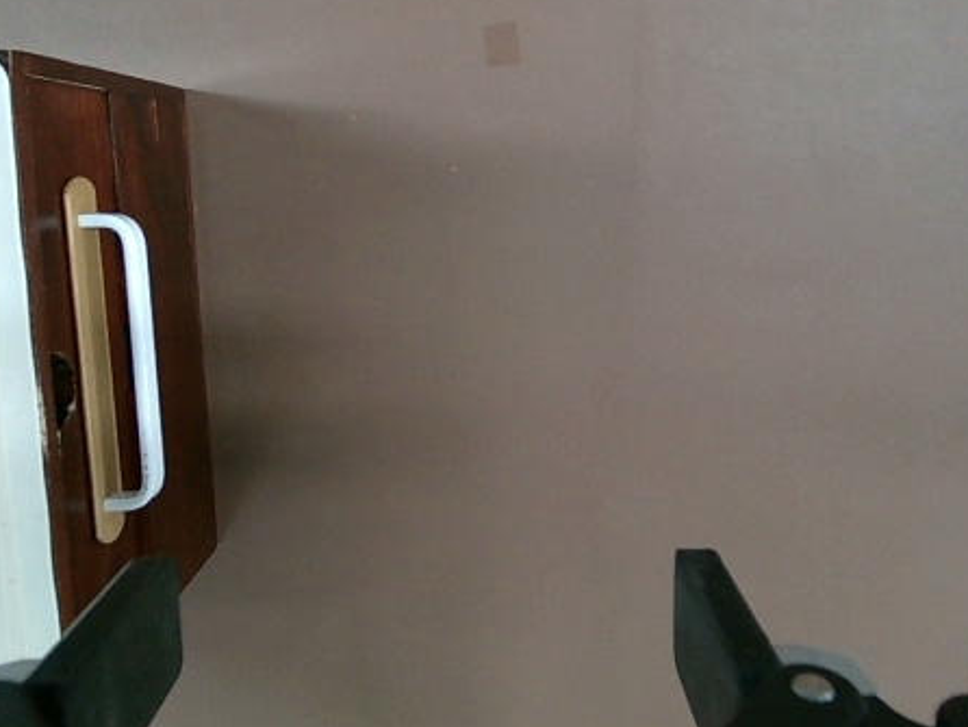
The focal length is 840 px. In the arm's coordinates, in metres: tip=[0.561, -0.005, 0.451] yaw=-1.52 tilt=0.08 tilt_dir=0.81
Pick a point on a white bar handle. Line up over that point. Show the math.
White bar handle: at (98, 222)
Spot straight below the gripper: (497, 261)
Offset right in the image ≈ -0.213 m
Offset up in the image ≈ 0.040 m
Image right, in the arm's axes = (cos(yaw), sin(yaw)) = (cos(-1.52), sin(-1.52)) = (0.051, -0.999)
Image up, in the arm's axes = (-sin(yaw), cos(yaw)) = (0.999, 0.051)
Move = offset right × image right + offset up × image up = -0.213 × (0.051, -0.999) + 0.040 × (0.999, 0.051) = (0.029, 0.215) m
New position = tip + move = (0.561, -0.005) + (0.029, 0.215) = (0.590, 0.210) m
Length of the move = √(0.029² + 0.215²) = 0.217 m
Lined up before moving (within 0.02 m)? 0.217 ≥ 0.02, so no
